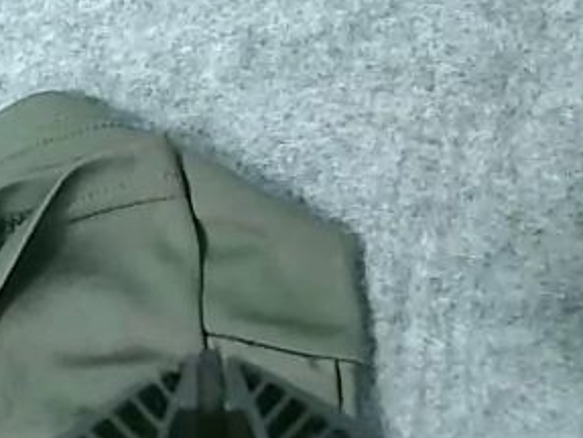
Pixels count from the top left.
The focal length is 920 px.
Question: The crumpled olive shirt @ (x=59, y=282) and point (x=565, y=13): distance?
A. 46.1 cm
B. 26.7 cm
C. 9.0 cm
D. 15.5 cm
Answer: D.

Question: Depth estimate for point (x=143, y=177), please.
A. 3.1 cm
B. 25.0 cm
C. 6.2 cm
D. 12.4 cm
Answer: B.

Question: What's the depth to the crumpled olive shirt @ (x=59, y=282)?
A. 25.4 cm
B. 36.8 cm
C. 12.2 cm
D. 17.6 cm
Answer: A.

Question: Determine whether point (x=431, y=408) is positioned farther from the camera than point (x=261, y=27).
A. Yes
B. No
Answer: B.

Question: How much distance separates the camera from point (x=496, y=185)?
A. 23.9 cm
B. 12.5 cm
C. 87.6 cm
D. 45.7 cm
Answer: A.

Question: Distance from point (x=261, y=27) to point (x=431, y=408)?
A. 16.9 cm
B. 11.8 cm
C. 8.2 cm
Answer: B.

